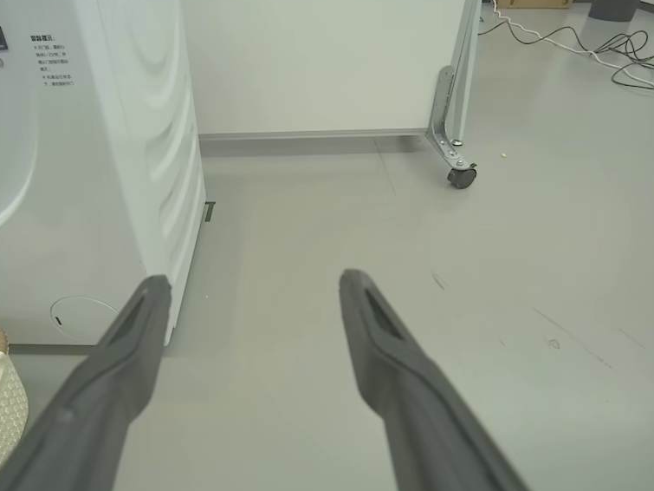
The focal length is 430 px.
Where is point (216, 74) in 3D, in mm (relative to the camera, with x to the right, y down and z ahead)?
(-256, -398, 966)

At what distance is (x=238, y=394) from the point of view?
0.605 meters

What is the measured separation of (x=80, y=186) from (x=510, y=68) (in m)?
1.759

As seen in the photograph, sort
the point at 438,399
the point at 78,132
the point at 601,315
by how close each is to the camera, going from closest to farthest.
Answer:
the point at 438,399
the point at 78,132
the point at 601,315

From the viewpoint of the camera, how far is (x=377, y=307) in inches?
4.19

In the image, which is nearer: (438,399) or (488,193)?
(438,399)

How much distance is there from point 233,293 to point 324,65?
582 millimetres

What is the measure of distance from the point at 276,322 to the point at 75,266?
326mm

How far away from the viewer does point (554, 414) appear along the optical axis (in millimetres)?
626

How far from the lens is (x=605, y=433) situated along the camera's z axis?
0.612 metres

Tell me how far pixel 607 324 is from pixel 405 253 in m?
0.329

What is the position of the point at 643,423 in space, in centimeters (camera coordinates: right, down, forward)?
(40.6, 23.1, 62.6)

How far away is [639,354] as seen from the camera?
0.716 m

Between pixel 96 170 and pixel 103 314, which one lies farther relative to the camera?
pixel 103 314

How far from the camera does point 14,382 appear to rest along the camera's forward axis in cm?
49.4

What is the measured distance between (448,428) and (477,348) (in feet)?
2.194

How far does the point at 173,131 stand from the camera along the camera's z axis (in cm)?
64.2

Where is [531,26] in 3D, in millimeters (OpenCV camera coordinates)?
(1021, -1104, 2303)

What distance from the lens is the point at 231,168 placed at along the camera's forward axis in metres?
1.098

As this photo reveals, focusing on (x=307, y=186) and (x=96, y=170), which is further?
(x=307, y=186)

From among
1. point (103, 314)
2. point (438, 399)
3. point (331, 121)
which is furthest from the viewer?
point (331, 121)

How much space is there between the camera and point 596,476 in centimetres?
56.6

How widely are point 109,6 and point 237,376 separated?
0.497 meters
